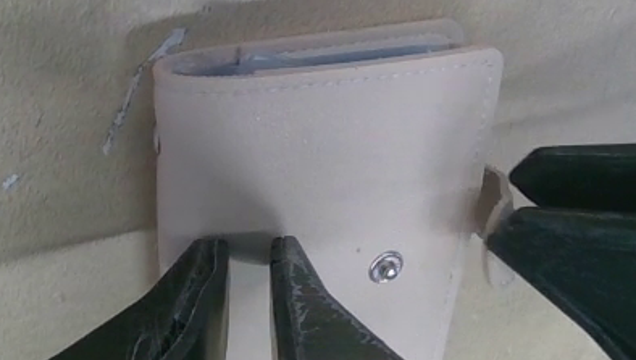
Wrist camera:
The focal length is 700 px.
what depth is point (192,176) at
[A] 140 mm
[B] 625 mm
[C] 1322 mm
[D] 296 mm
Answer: A
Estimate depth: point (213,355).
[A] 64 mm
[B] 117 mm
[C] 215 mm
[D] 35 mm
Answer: B
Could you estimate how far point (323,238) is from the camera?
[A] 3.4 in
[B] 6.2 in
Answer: B
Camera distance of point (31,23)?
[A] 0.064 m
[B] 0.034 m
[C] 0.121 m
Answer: C
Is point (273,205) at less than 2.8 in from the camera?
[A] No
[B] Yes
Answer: A
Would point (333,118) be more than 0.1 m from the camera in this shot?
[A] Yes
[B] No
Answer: A
